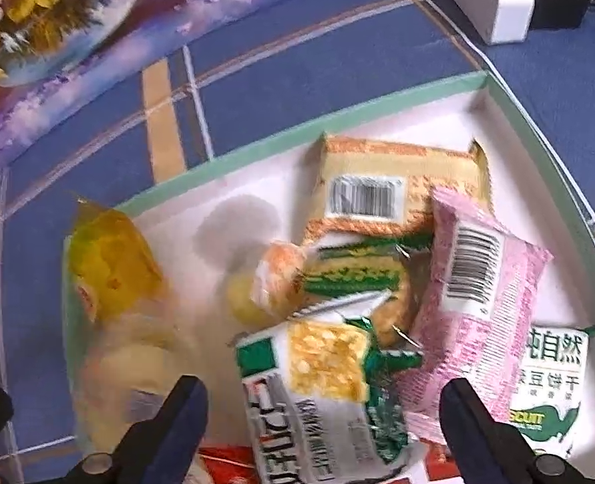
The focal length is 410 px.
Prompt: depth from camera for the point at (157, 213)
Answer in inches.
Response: 10.1 in

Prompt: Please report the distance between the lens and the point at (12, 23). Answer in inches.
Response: 10.1 in

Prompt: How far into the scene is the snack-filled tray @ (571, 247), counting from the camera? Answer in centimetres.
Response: 17.8 cm

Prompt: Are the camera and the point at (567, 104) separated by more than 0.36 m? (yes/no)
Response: no

